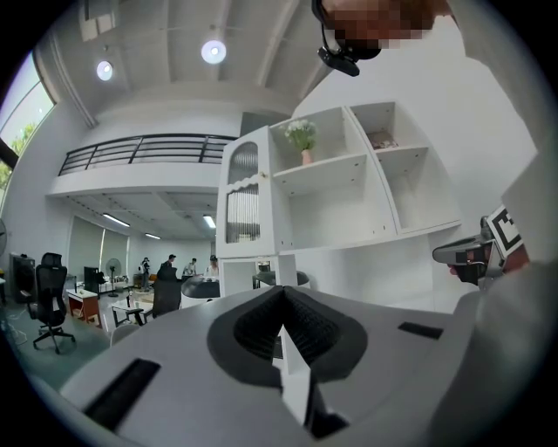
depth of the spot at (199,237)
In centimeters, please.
I'd estimate 465.8 centimeters.
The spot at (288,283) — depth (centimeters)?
It's roughly 50.5 centimeters from the lens.
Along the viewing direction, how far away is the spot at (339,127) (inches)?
About 22.8 inches from the camera.
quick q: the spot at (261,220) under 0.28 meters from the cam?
Nope.
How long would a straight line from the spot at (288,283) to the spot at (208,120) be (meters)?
About 3.598 meters, straight-line.
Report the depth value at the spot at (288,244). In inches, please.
It's about 23.0 inches away.
